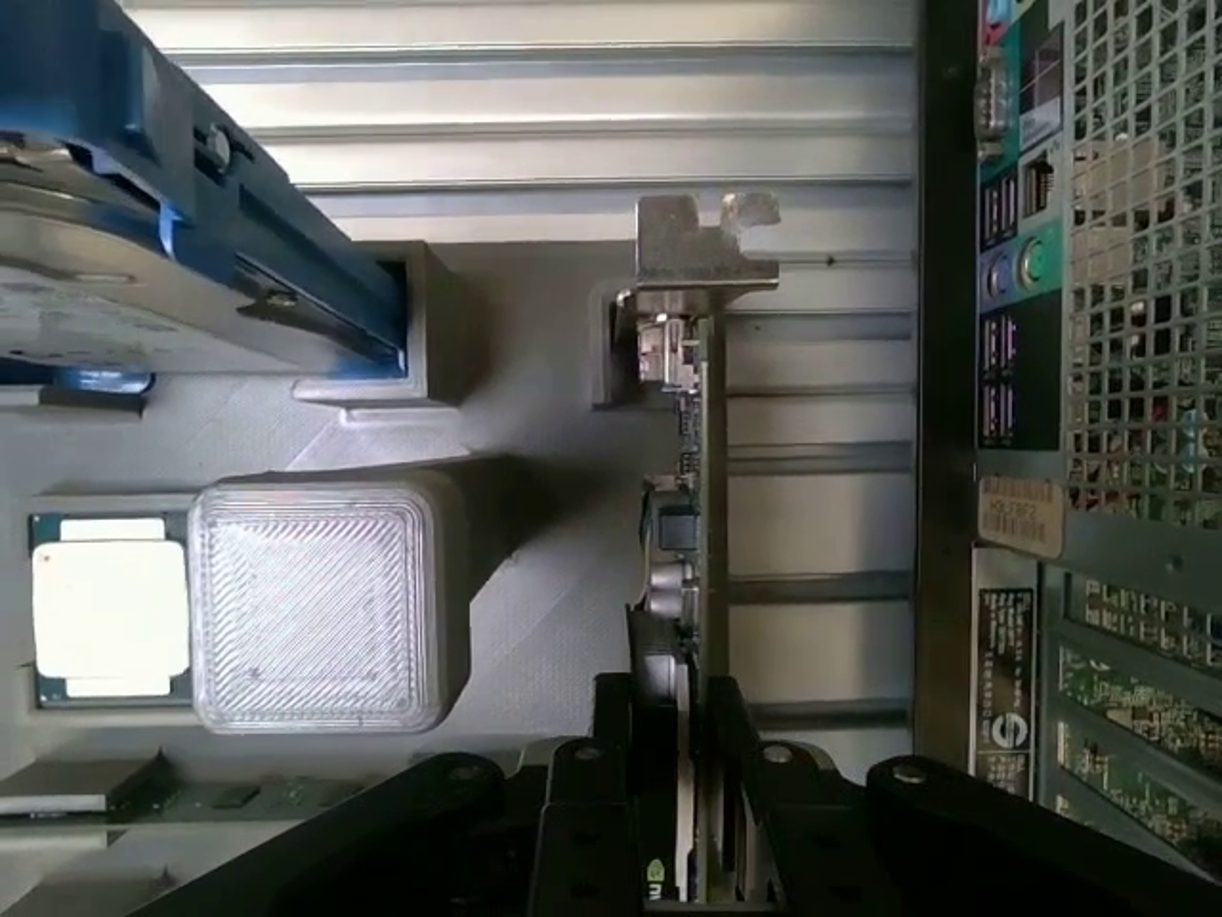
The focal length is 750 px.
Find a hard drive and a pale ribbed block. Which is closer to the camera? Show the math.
Hard drive: at (96, 268), depth: about 10.5 cm
Pale ribbed block: at (316, 604), depth: about 7.9 cm
Compare the depths: 7.9 < 10.5
Closer to the camera: pale ribbed block
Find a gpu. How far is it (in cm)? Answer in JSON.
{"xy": [678, 516], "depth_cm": 14.9}
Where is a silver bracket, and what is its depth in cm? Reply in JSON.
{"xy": [699, 243], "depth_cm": 12.8}
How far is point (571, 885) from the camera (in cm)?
7.4
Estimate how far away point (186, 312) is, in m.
0.13
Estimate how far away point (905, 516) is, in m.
0.23
